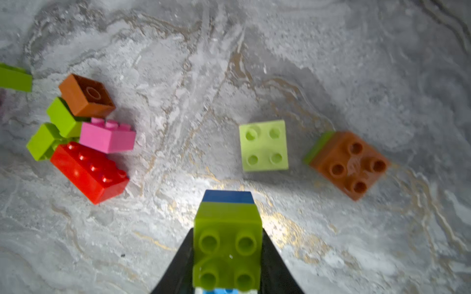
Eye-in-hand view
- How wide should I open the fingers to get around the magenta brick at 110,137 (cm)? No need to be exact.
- Around 3 cm, I'd say.
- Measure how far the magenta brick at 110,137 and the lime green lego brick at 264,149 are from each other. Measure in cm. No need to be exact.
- Estimated: 13 cm.
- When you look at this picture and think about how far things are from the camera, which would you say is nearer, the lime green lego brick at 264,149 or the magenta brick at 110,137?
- That's the lime green lego brick.
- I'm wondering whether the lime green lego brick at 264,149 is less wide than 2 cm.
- no
